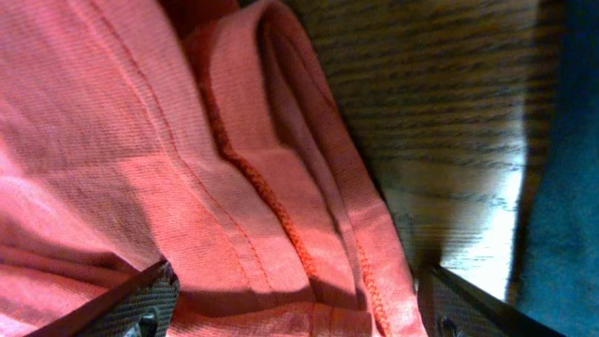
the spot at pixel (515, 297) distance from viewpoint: 8.9 cm
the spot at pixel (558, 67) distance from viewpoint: 5.9 cm
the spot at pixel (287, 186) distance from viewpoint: 7.9 cm
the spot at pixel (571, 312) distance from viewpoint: 7.9 cm
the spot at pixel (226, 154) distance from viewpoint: 7.5 cm
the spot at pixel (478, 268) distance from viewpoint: 8.9 cm
